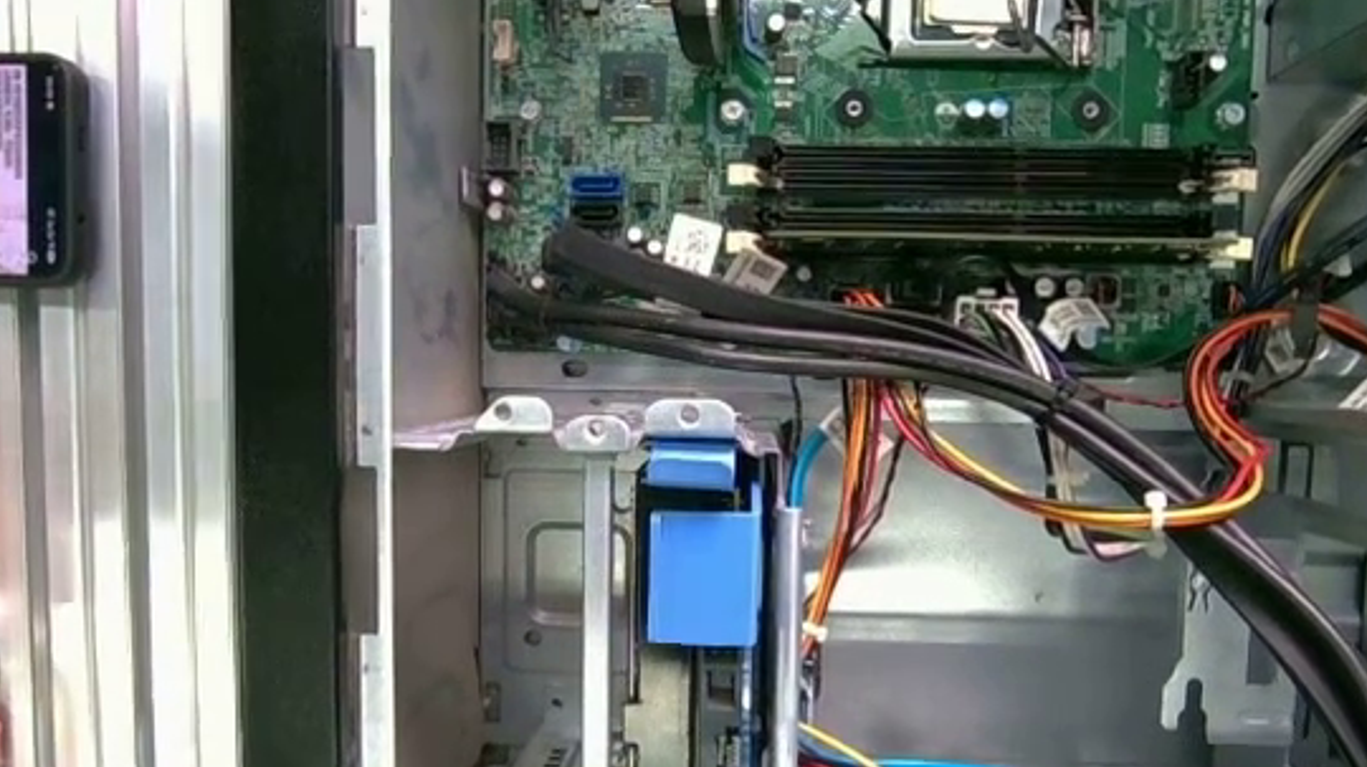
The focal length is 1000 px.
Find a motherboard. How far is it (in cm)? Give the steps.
Position in the image: (930, 72)
Edge pixels: (486, 74), (1253, 101)
Size in pixels = sqrt((1253 - 486)^2 + (101 - 74)^2) = 767 px
True size: about 24.6 cm
Depth = focal length * true size / size in pixels = 1000 * 24.6 / 767 = 32.1 cm
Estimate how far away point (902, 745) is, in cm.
35.3
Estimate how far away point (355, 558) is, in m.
0.19
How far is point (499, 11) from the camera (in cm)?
32.7
